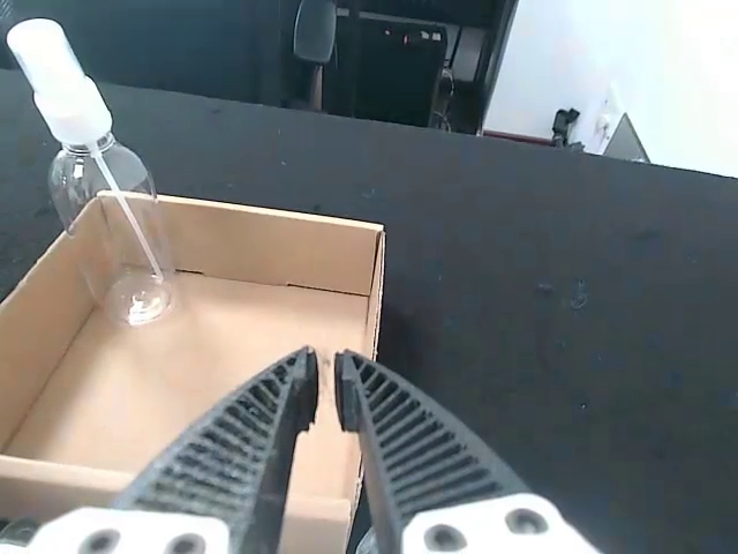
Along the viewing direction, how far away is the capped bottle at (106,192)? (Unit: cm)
21.8 cm.
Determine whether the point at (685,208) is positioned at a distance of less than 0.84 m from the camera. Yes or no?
Yes.
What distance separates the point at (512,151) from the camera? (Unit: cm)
42.5 cm.
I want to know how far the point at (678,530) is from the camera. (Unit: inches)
8.8 in.
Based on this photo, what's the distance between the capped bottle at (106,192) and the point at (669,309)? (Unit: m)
0.311 m.
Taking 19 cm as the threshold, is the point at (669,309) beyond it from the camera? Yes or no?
Yes.
